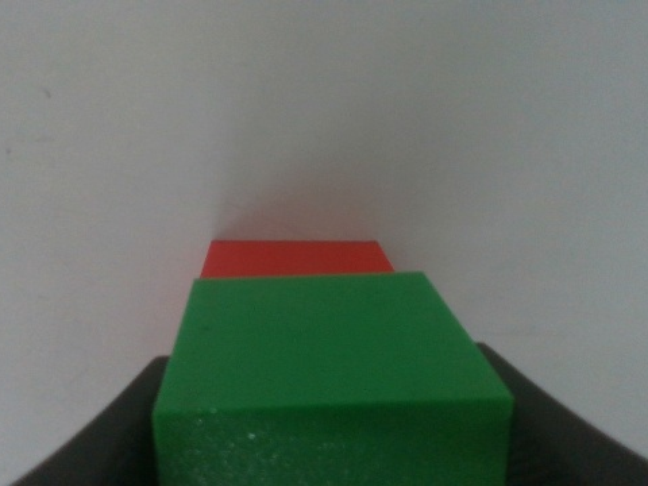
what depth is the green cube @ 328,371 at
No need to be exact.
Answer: 90 millimetres
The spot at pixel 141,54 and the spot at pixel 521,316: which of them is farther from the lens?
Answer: the spot at pixel 521,316
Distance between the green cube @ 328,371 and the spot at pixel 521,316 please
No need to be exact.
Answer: 118 millimetres
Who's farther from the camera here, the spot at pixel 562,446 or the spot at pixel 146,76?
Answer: the spot at pixel 146,76
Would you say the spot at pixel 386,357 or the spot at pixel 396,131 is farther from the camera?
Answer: the spot at pixel 396,131
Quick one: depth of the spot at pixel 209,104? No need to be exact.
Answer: 170 millimetres
